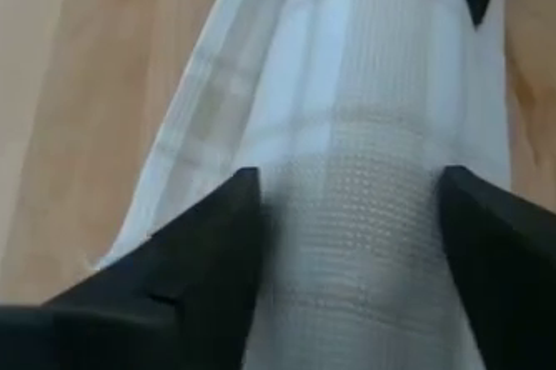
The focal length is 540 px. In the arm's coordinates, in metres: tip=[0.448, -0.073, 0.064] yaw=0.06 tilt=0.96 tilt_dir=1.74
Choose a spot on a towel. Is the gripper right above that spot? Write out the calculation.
Towel: pixel (375, 104)
Spot straight below the gripper: (354, 203)
Gap right in the image ≈ 0.006 m
Gap up in the image ≈ 0.020 m
Image right, in the arm's axes = (cos(yaw), sin(yaw)) = (cos(0.06), sin(0.06)) = (0.998, 0.060)
Image up, in the arm's axes = (-sin(yaw), cos(yaw)) = (-0.060, 0.998)
Move = gap right · image right + gap up · image up = 0.006 · (0.998, 0.060) + 0.020 · (-0.060, 0.998) = (0.005, 0.020) m
Target = tip + move = (0.448, -0.073) + (0.005, 0.020) = (0.453, -0.053) m
Distance to move = √(0.005² + 0.020²) = 0.021 m
Lined up (within 0.02 m)? 0.021 ≥ 0.02, so no
